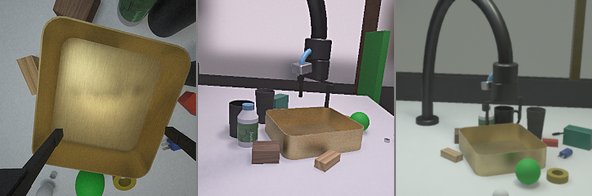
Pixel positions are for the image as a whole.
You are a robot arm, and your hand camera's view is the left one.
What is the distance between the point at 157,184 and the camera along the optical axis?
0.840 ft

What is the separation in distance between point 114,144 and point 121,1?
279 millimetres

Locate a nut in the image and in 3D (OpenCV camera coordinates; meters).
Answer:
(53,174), at (-0.113, 0.197, 0.242)

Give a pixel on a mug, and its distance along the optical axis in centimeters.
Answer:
(178, 10), 11.4 centimeters

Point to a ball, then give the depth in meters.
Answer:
(89, 186), 0.185 meters

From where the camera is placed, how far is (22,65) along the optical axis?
0.171m

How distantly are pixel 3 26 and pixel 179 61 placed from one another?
322 millimetres

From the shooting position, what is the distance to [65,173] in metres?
0.251

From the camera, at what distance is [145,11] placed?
132 millimetres

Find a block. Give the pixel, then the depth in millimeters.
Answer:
[30, 71], 174 millimeters

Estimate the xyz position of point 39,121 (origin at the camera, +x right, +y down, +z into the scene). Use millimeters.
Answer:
(-101, 41, 163)

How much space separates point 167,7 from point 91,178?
12.73 inches

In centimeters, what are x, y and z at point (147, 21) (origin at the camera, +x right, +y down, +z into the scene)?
(9.6, -14.7, 16.9)

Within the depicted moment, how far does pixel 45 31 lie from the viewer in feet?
0.406

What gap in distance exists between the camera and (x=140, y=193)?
0.864ft

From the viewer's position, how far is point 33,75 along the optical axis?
175 millimetres

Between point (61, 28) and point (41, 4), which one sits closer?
point (61, 28)

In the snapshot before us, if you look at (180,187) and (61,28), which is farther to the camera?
(180,187)

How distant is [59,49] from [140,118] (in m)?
0.225

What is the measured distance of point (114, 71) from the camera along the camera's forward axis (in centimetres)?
18.8

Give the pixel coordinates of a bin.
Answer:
(105,96)

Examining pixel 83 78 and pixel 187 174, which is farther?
pixel 187 174
